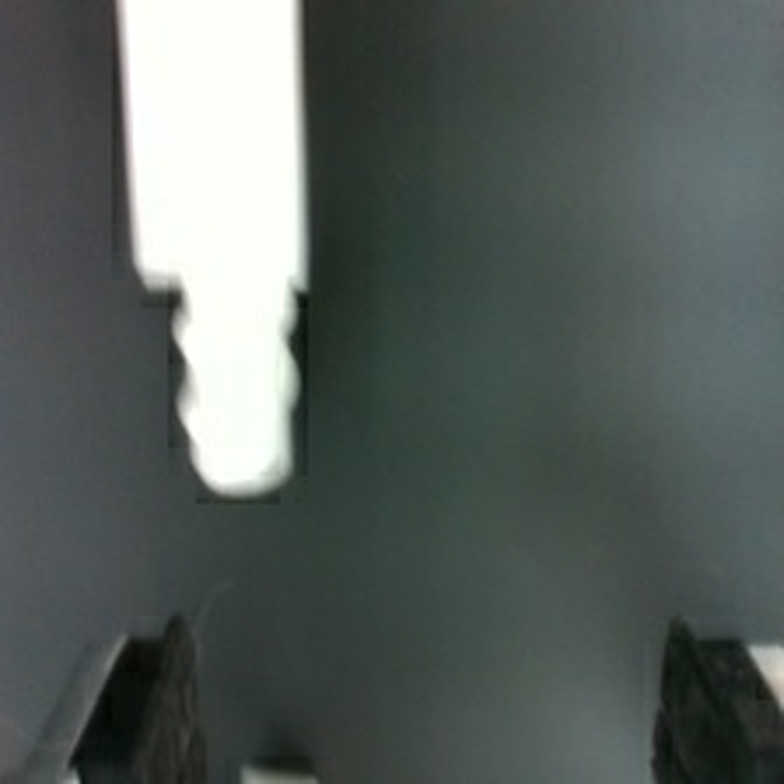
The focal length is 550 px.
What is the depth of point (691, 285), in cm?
15.4
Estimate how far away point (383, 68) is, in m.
0.138
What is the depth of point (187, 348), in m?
0.139
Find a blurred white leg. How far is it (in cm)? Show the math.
Location: (218, 211)
Edges: (133, 250), (305, 243)
Apparent span = √((305 - 133)² + (250 - 243)²) = 172 px
Real span ≈ 4.1 cm
Distance from the camera = focal length × real span / apparent span = 550 × 4.1 / 172 = 13.1 cm
